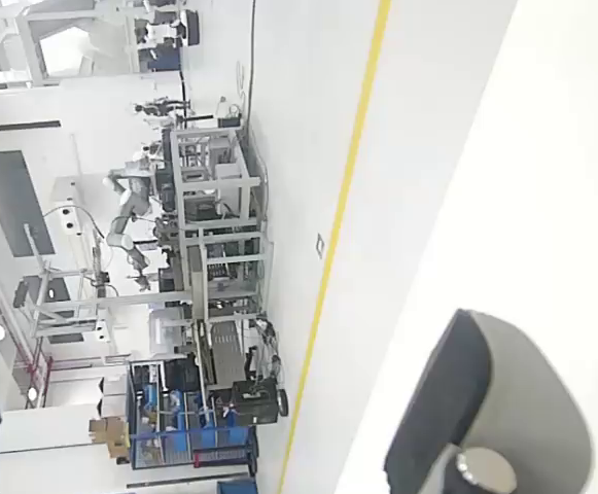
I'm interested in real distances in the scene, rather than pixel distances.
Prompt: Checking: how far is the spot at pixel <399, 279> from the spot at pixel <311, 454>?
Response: Roughly 6.3 feet.

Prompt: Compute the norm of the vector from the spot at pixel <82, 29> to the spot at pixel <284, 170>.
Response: Roughly 14.3 feet.

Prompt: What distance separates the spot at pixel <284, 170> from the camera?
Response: Roughly 12.0 feet.

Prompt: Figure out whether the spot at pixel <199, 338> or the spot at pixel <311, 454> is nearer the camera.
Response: The spot at pixel <311, 454>.

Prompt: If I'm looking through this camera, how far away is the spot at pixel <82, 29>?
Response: Roughly 20.0 feet.

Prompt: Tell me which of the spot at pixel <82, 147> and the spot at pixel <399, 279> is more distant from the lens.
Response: The spot at pixel <82, 147>.

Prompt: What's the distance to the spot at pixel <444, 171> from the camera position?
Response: Roughly 5.7 feet.

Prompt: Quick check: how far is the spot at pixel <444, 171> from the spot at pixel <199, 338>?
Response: Roughly 10.7 feet.

